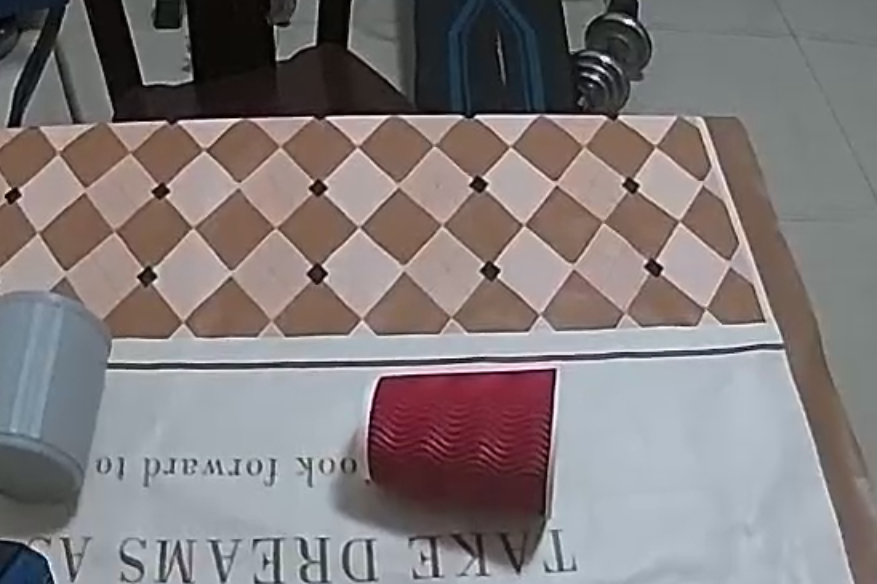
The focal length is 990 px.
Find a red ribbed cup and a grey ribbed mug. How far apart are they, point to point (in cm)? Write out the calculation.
Red ribbed cup: pixel (460, 442), depth: about 47.5 cm
Grey ribbed mug: pixel (32, 396), depth: about 46.4 cm
Difference in the image plane: about 21.7 cm
Depth difference = 47.5 - 46.4 = 1.1 cm
Total distance = sqrt(difference in the image plane^2 + depth difference^2) = sqrt(21.7^2 + 1.1^2) = 21.7 cm
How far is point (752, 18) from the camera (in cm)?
201.4
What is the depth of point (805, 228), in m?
1.603
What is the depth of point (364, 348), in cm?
57.7
